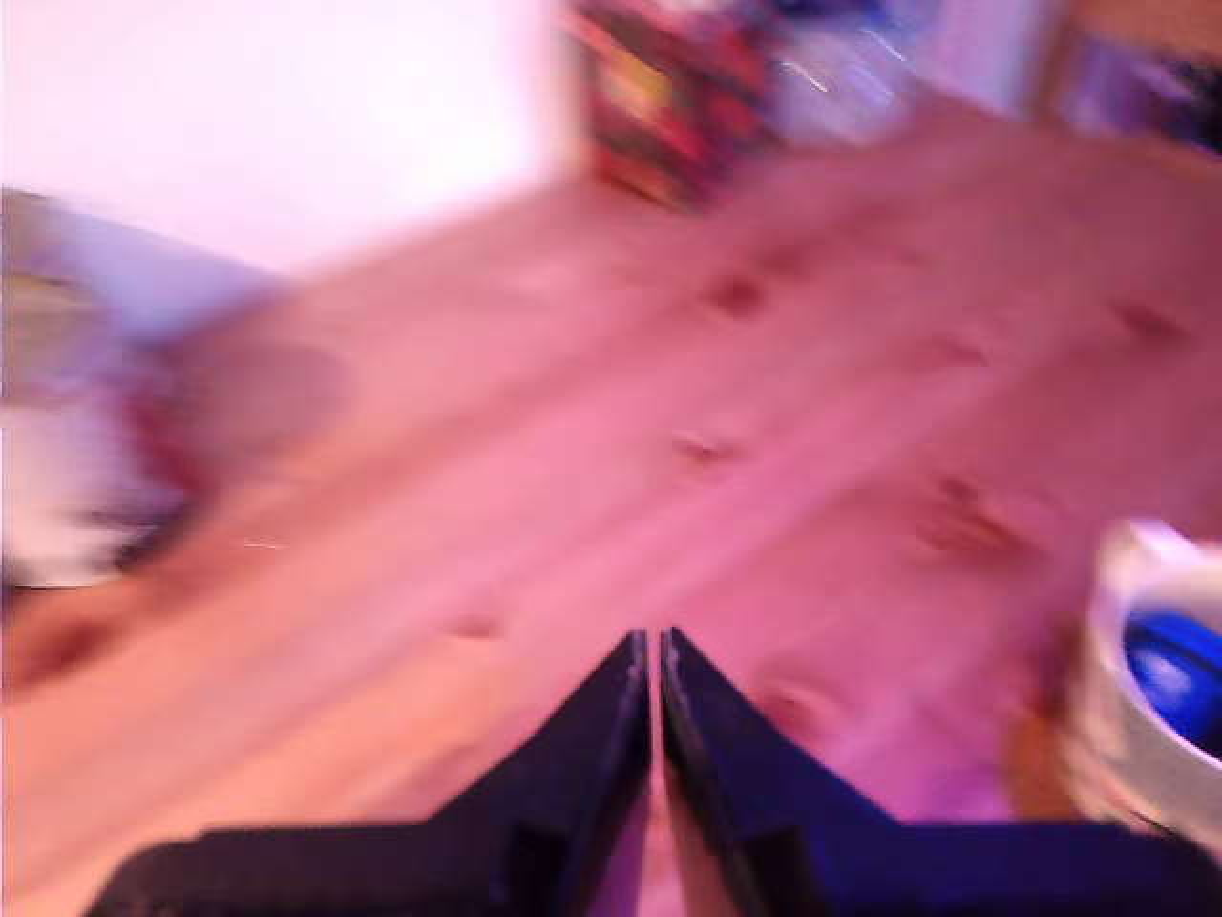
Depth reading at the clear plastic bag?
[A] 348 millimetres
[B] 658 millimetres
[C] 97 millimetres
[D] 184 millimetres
B

